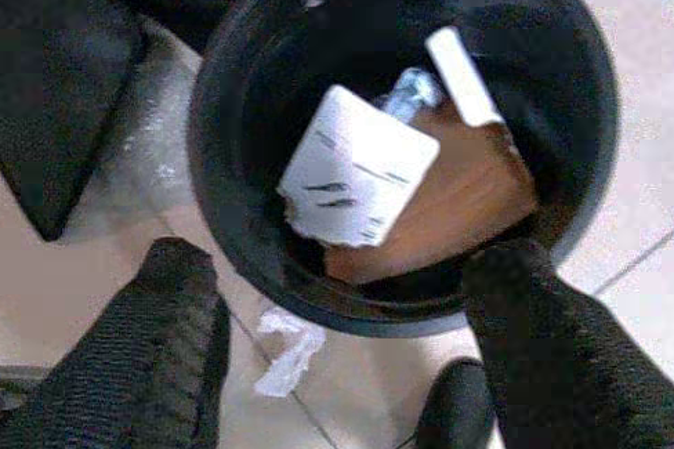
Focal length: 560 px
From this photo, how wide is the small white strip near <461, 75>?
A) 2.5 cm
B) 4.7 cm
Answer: A) 2.5 cm
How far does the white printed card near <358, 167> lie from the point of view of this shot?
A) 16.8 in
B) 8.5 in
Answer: A) 16.8 in
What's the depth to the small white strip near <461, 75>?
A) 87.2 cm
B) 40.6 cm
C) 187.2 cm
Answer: B) 40.6 cm
